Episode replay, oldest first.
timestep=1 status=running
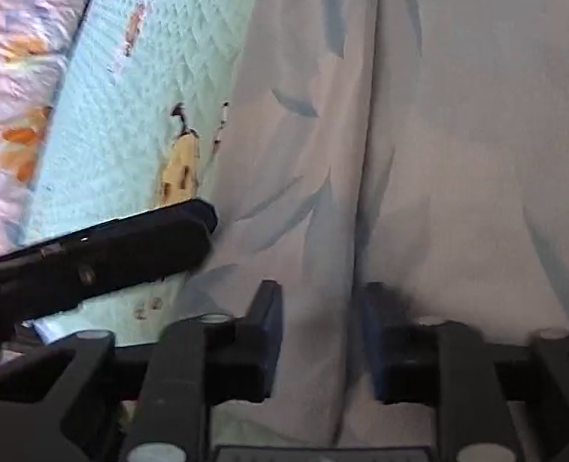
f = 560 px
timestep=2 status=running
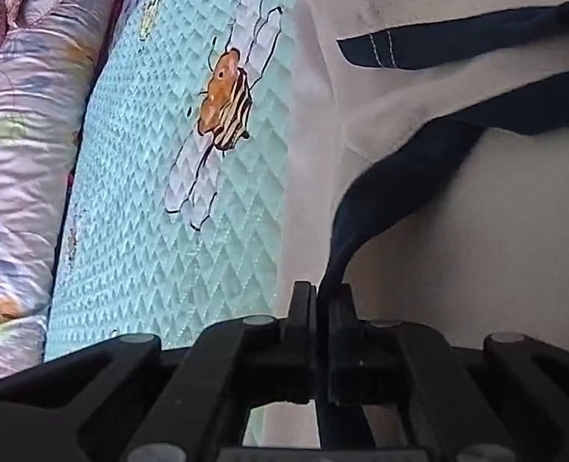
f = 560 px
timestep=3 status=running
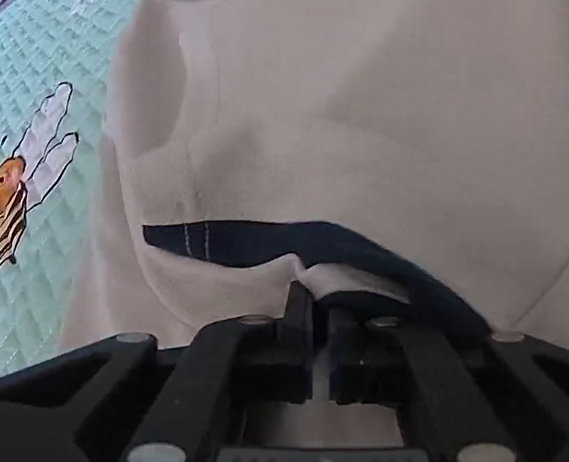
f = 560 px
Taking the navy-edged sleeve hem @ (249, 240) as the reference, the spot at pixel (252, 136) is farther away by 3 cm.
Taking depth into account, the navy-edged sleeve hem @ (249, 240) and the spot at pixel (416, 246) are 4 cm apart.
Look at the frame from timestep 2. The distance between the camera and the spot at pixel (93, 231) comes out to 76 cm.
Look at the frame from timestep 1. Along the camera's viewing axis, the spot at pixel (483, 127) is 16 cm out.
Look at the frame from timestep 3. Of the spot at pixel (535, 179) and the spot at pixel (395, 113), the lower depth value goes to the spot at pixel (535, 179).
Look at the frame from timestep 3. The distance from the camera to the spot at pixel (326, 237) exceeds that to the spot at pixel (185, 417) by 6 cm.
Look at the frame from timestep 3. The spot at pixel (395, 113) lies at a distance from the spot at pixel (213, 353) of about 10 cm.
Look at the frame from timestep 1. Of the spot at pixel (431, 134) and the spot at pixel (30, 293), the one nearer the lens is the spot at pixel (431, 134).
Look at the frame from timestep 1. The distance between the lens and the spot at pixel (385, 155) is 19 cm.
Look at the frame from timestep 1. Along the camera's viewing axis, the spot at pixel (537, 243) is 14 cm out.
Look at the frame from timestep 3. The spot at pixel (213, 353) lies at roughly 9 cm from the camera.
